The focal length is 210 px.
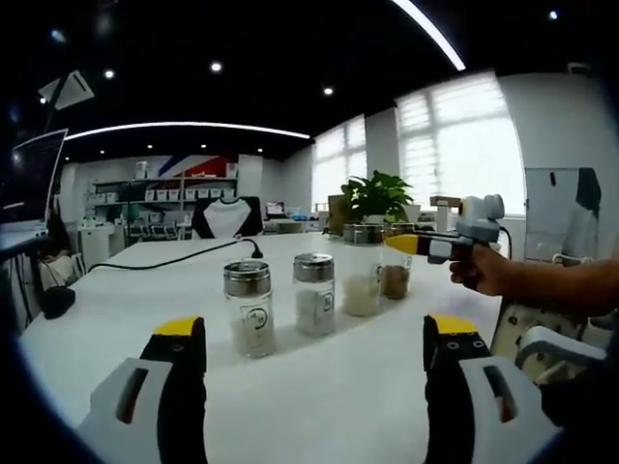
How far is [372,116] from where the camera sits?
2834 millimetres

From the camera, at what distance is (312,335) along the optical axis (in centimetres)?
20.5

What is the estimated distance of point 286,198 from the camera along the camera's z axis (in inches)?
215.47

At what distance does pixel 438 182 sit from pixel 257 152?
458.9 centimetres

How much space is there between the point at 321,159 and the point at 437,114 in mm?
2610

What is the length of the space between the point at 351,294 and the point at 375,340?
7.5 cm

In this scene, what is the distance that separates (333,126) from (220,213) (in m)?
3.350

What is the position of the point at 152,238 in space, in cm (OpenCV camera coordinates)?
(-338.0, 16.4, 319.7)

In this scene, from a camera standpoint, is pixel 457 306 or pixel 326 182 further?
pixel 326 182

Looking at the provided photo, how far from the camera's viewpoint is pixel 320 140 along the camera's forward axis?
13.539 ft

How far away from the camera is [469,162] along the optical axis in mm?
1720

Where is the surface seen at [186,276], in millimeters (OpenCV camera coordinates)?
(-288, 103, 376)

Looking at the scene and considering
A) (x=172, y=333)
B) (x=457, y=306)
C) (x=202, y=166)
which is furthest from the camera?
(x=202, y=166)

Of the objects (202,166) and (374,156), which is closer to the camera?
(374,156)

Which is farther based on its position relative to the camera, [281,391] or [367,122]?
[367,122]

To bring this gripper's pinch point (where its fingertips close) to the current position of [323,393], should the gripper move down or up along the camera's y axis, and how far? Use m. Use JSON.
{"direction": "down", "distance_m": 0.074}

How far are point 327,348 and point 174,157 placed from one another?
18.541ft

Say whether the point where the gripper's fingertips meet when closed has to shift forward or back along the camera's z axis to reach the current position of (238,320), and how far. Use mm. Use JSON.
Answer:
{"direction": "forward", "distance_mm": 35}

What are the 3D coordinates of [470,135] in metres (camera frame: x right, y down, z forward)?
(1.770, -1.084, 1.639)

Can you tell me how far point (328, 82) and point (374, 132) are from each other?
1.091 m

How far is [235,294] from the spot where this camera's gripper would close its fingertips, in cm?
7.4

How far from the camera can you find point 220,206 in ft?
3.950

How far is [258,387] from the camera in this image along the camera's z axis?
121 mm

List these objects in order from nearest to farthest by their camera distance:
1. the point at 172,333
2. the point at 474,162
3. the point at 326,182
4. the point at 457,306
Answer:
the point at 172,333 < the point at 457,306 < the point at 474,162 < the point at 326,182

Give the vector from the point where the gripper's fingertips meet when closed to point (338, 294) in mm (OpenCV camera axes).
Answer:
(41, 58, 208)

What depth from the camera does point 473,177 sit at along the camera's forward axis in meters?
1.709

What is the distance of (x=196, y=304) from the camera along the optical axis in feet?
0.839
